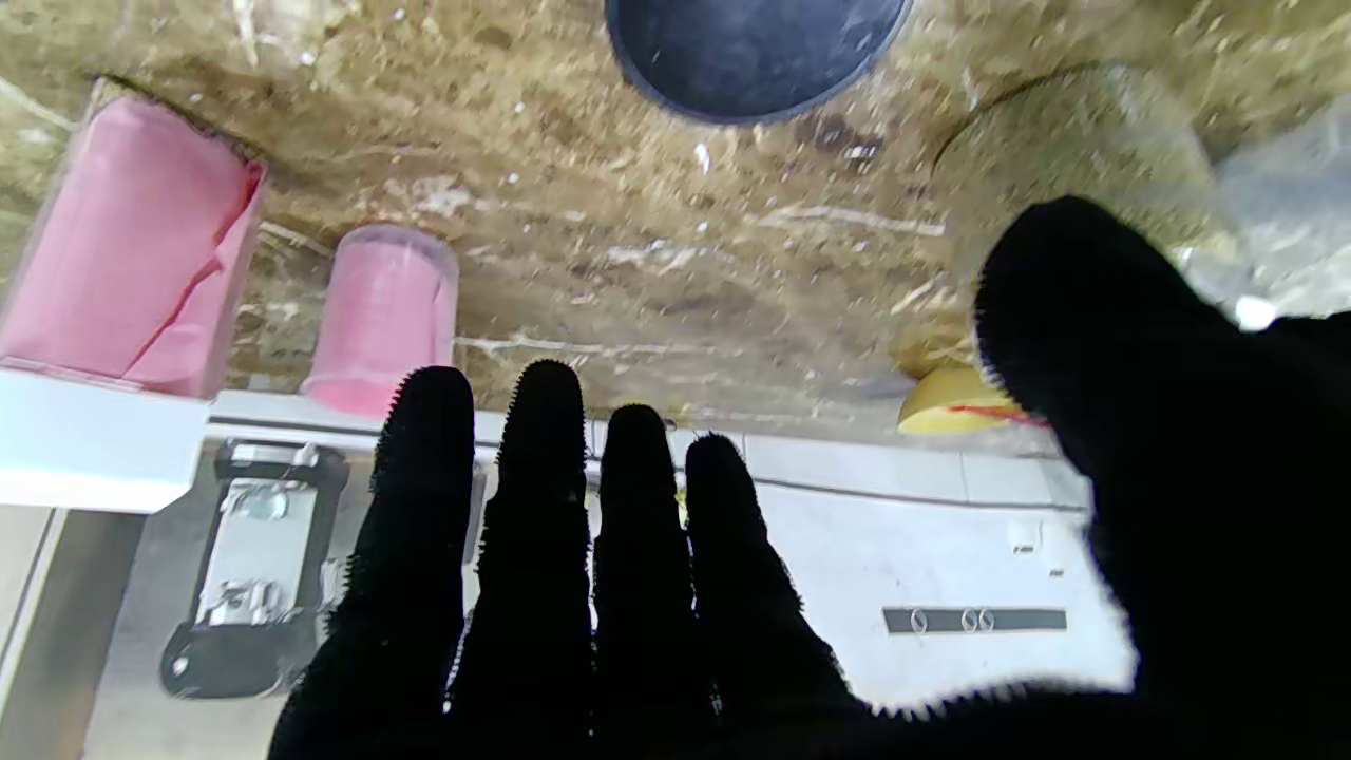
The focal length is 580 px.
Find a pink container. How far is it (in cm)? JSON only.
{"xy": [386, 330], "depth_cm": 25.0}
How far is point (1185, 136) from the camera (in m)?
0.198
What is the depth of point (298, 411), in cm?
60.1
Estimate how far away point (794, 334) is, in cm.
40.5
